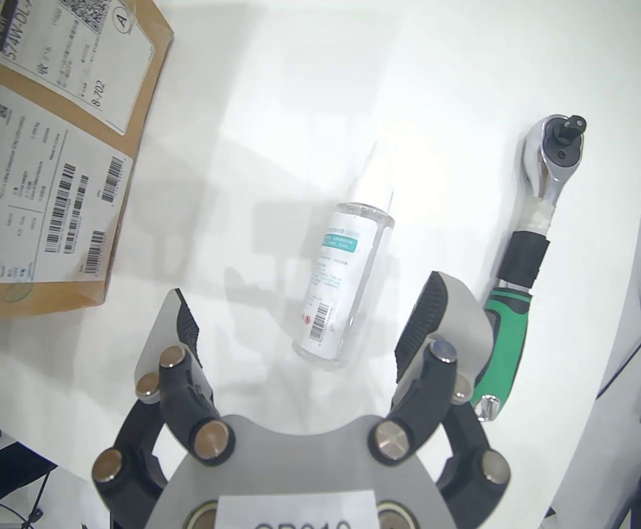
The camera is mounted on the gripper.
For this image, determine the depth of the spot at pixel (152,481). about 0.061 metres
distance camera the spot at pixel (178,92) about 0.188 metres
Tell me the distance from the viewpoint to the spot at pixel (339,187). about 0.177 metres
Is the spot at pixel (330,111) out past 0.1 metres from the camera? yes
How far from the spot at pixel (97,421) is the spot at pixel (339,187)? about 0.280 metres
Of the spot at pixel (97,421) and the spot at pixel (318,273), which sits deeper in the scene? the spot at pixel (97,421)
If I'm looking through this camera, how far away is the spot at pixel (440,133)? about 0.169 metres
